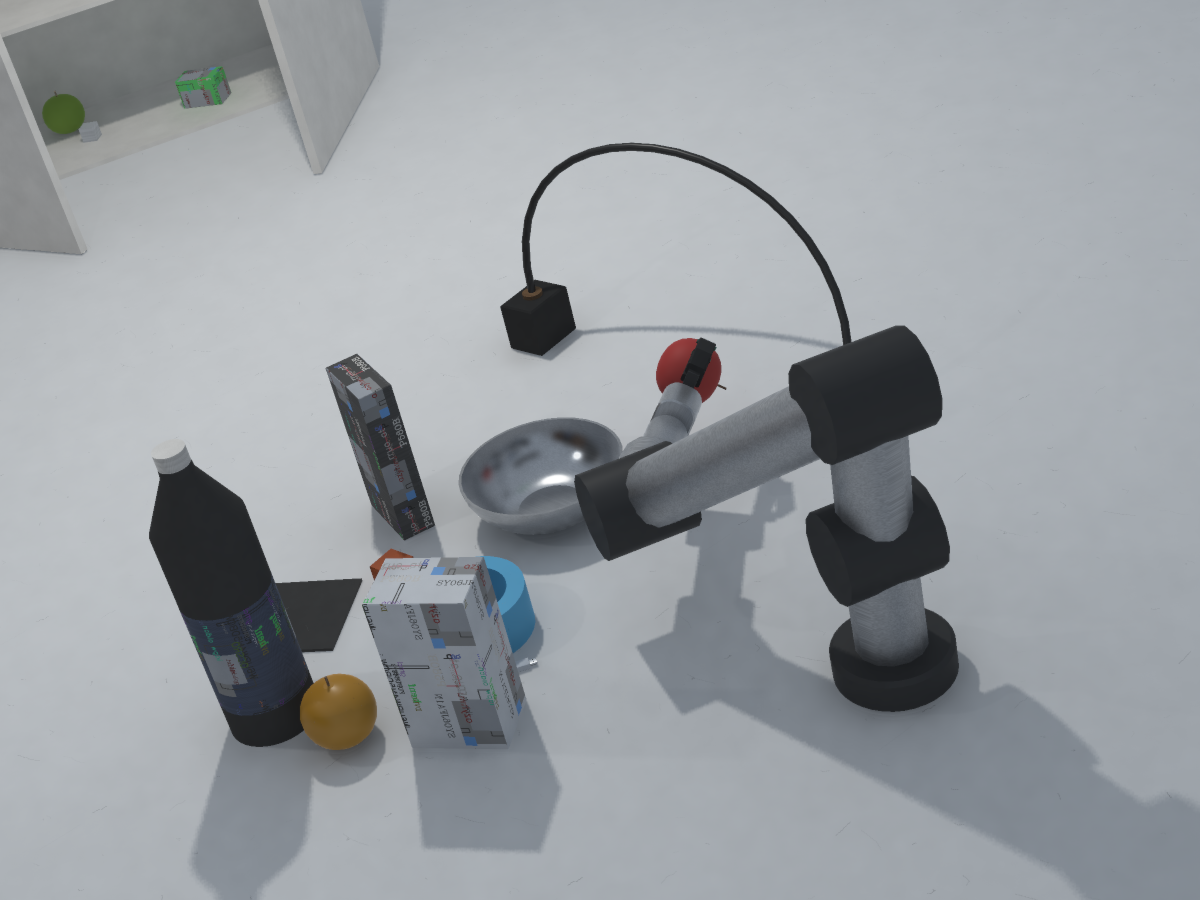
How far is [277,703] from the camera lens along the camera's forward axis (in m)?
1.659

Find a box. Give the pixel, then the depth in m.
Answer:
(445, 652), 1.556 m

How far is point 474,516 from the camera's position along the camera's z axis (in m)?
1.923

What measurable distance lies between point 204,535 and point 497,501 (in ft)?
1.412

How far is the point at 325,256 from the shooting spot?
2.523 meters

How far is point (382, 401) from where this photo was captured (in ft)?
5.994

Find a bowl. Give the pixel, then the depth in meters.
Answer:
(535, 473), 1.947 meters

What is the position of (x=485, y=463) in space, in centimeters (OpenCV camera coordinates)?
(-12.3, 1.4, 193.1)

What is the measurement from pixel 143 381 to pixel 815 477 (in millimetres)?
945

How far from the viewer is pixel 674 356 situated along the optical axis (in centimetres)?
187.6

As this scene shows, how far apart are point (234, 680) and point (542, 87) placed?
1.487 metres

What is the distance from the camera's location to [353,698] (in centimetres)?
162.5

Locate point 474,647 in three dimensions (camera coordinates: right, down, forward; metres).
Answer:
(-0.108, 0.169, 1.544)

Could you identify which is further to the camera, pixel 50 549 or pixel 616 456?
pixel 50 549

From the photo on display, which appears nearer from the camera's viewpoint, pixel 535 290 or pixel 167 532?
pixel 167 532

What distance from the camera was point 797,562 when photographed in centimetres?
174.8

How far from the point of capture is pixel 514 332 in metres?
2.179

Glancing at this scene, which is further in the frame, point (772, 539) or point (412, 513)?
point (412, 513)

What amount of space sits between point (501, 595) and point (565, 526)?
0.353ft
